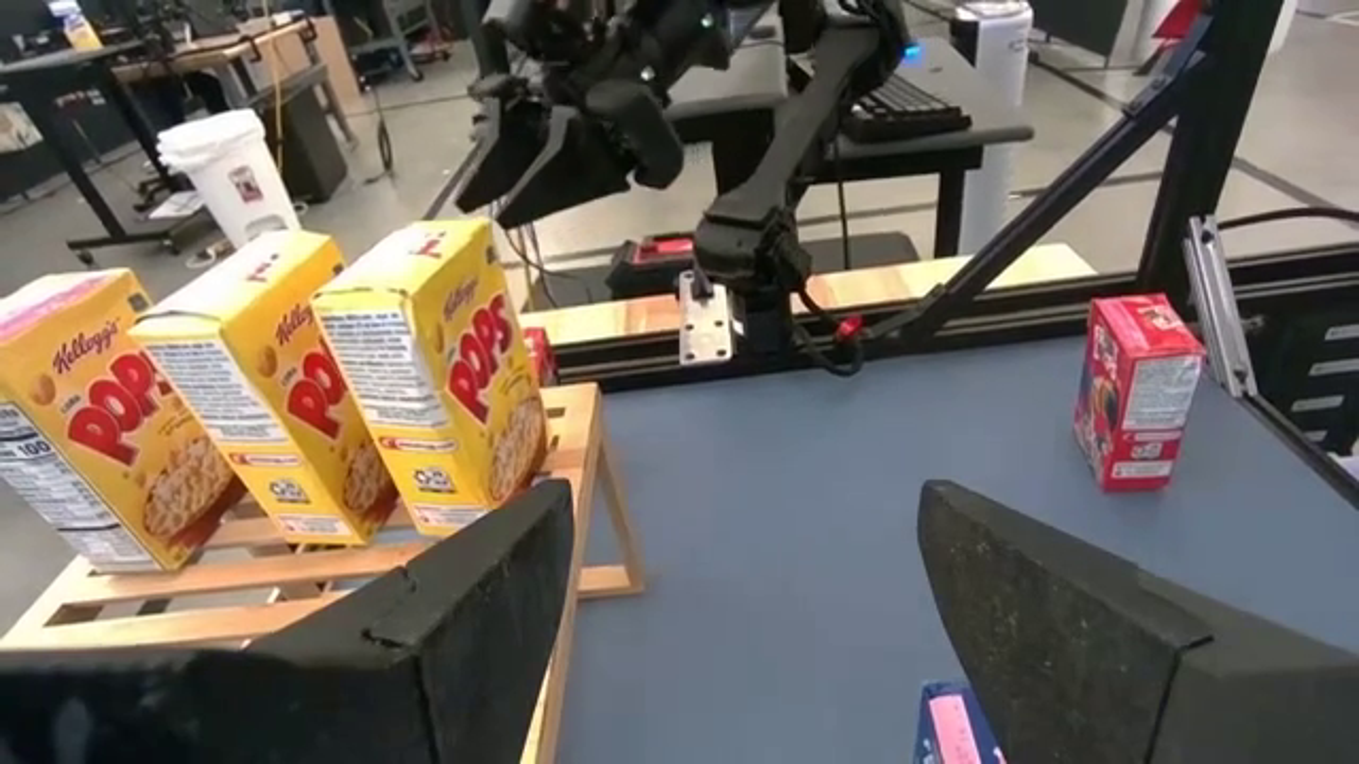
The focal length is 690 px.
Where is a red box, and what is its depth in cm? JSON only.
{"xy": [1143, 353], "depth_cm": 41.7}
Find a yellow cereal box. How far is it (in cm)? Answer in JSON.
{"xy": [228, 336], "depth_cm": 24.1}
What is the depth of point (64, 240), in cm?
358.3
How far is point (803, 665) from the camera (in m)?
0.416
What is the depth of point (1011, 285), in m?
0.704
